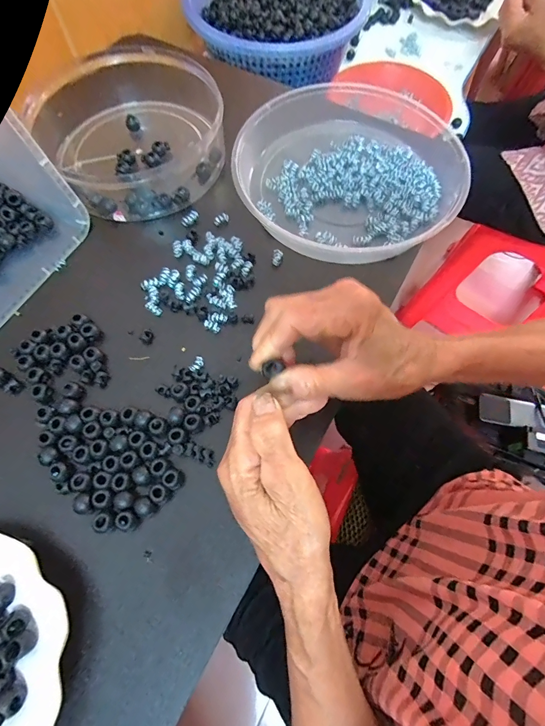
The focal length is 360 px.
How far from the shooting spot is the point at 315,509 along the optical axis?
0.666ft

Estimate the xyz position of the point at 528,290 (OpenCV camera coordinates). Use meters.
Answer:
(0.862, -0.244, 1.212)

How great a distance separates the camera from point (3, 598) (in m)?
0.231

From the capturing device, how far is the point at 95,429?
11.23 inches

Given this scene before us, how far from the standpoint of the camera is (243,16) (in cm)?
53.6

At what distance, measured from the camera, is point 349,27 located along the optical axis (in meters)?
0.523

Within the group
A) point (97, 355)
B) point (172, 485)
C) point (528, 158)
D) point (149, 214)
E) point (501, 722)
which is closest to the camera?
point (501, 722)

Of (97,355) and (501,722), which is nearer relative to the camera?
(501,722)

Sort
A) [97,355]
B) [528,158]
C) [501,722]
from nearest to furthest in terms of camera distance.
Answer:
[501,722] < [97,355] < [528,158]

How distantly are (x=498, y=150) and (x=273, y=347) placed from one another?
746mm

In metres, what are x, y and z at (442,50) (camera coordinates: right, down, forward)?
(0.311, -0.573, 0.660)

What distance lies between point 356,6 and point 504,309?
0.999 meters

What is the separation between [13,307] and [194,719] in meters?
1.078

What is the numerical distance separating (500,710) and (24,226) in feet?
1.652

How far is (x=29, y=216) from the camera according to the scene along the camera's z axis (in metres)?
0.360

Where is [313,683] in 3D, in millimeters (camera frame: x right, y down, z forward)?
(25, 190, 213)

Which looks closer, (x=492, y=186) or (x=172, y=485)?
(x=172, y=485)

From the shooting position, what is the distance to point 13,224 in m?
0.356

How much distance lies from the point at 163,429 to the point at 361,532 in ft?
1.119

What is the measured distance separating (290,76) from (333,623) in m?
0.676

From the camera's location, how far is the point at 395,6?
0.714m

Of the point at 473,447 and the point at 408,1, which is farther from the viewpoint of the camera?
the point at 408,1

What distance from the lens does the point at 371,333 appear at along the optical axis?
219 millimetres
